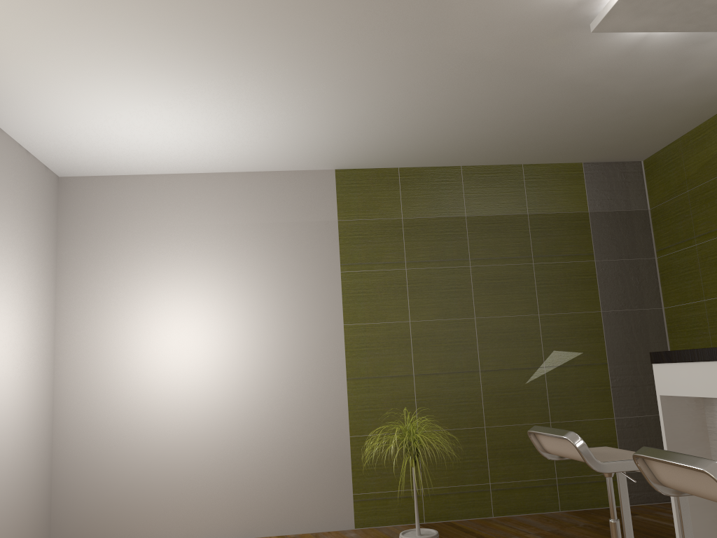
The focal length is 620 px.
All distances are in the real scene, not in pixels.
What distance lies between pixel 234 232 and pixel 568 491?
10.6 ft

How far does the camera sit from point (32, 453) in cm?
412

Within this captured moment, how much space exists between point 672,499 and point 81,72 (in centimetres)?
354

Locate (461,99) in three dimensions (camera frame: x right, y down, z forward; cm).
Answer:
(64, -105, 384)

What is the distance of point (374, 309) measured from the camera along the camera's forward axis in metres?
4.84

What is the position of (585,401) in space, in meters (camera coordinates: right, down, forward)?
(1.77, 1.04, 4.86)

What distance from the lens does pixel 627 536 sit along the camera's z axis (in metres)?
2.64

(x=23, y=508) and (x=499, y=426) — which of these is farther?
(x=499, y=426)

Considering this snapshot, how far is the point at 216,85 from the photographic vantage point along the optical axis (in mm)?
3483

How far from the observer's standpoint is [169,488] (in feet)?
14.7

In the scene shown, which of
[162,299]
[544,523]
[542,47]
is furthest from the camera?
[162,299]

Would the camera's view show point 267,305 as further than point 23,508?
Yes

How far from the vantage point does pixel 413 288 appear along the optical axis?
193 inches

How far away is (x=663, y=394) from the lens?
279 cm

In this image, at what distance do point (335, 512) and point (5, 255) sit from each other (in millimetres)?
2843

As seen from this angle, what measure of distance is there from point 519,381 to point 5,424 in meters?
3.56

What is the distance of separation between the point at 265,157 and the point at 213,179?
53cm

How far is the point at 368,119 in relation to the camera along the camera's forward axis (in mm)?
4067

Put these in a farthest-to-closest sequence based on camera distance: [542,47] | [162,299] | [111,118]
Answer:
[162,299] → [111,118] → [542,47]

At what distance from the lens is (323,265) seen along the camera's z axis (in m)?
4.86

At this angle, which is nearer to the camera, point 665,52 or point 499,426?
point 665,52

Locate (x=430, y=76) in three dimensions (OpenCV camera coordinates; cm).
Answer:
(41, -109, 352)

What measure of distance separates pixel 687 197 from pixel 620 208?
22.7 inches
